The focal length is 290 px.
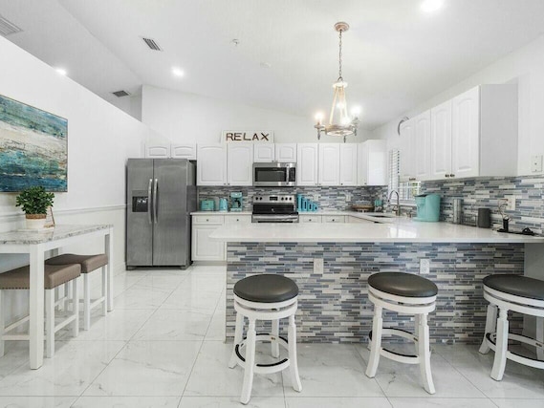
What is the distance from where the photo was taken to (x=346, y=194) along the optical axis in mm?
5578

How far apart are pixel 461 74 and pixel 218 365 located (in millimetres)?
3531

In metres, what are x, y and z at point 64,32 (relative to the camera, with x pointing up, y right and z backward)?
(2.20, -2.68, -3.65)

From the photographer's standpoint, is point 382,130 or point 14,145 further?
point 382,130

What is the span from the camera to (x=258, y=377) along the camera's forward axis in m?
1.92

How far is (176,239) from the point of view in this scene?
457 centimetres

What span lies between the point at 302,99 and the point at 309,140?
106 centimetres

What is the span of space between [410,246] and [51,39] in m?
4.95

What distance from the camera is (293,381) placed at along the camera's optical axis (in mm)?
1785

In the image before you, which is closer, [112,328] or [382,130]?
[112,328]

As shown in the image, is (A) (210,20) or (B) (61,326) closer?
(B) (61,326)

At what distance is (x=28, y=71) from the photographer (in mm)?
2548

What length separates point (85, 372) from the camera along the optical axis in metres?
1.93

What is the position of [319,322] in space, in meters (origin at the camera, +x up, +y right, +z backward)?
(-0.98, 0.39, -2.38)

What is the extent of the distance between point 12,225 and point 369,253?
3.00 meters

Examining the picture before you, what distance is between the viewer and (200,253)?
4.82m

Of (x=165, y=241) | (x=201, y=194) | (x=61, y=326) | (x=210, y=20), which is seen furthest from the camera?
(x=201, y=194)

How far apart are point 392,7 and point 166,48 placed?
9.38 feet

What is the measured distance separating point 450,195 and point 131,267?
4.60 m

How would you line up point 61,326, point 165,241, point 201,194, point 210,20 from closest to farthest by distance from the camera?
point 61,326 < point 210,20 < point 165,241 < point 201,194

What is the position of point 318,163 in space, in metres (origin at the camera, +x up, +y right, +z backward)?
(0.72, 0.84, -5.20)

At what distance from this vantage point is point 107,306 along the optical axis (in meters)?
2.91

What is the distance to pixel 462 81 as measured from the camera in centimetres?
311
